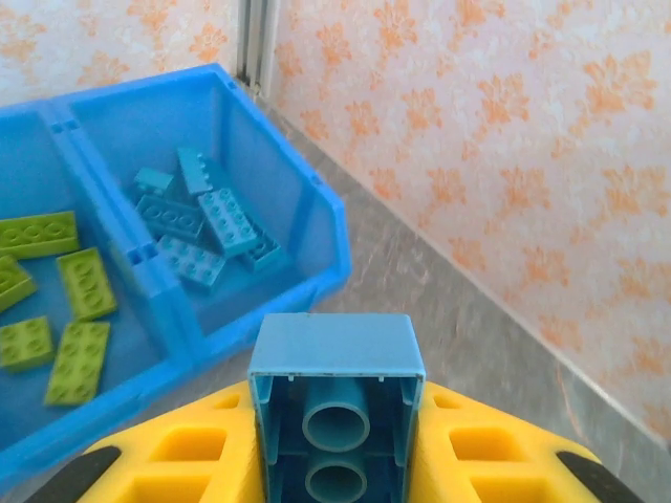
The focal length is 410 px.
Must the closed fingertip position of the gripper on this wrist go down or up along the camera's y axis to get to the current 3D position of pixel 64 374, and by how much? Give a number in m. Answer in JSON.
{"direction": "down", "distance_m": 0.057}

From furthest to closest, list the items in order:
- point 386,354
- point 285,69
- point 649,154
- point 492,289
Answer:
point 285,69 > point 492,289 > point 649,154 > point 386,354

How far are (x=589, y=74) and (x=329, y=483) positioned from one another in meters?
0.382

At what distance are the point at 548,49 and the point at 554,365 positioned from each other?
30.7 centimetres

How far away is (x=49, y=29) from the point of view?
403mm

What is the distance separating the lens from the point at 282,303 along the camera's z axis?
336 mm

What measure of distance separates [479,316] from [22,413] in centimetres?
41.4

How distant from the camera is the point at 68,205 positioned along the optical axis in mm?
387

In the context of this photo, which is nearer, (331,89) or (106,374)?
(106,374)

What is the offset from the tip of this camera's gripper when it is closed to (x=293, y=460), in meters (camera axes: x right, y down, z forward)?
(-0.010, 0.013, 0.001)

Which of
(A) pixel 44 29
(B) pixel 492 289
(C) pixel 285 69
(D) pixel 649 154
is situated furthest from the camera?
(C) pixel 285 69

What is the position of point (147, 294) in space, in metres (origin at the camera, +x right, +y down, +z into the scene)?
(-0.114, 0.027, 0.256)

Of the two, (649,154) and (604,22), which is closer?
(604,22)

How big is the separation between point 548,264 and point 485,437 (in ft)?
1.432

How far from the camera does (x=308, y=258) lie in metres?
0.398

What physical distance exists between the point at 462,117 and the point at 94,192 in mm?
356

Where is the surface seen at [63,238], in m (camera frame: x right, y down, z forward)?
(-0.237, -0.013, 0.362)

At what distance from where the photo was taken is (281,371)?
78 millimetres

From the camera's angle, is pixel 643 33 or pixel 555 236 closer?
pixel 643 33

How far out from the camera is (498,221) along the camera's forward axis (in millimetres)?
470

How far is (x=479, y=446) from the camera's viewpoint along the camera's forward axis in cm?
7.1

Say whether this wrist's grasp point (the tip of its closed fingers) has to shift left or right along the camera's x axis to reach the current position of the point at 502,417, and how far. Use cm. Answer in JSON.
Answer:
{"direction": "right", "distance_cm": 3.0}

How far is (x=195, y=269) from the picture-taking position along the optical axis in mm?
368

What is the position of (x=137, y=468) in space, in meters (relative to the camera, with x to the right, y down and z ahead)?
(-0.028, 0.031, 0.058)

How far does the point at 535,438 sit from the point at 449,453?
1.6 centimetres

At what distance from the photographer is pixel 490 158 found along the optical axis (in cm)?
43.9

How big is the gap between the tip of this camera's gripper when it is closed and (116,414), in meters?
0.243
